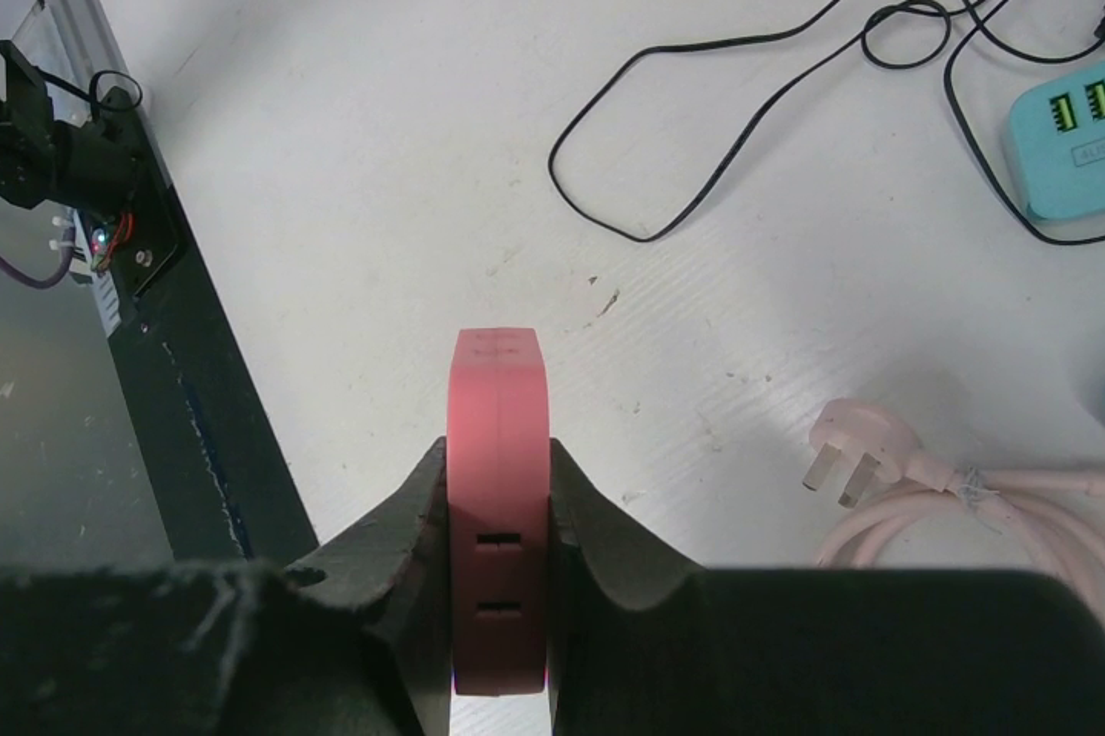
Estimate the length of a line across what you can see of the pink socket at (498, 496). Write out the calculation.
Physical size ≈ 7.0 cm
Opposite edges: (498, 328), (498, 693)
Size in pixels = 693 − 328 = 365 px
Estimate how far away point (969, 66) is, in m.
0.275
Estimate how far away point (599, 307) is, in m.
0.342
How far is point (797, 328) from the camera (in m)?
0.296
